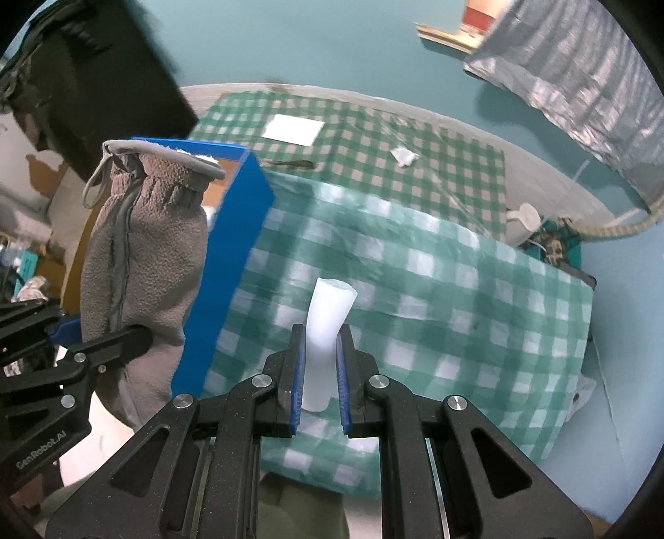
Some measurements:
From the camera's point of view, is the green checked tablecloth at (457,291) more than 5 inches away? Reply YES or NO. YES.
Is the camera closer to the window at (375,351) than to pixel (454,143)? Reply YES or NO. Not in the image.
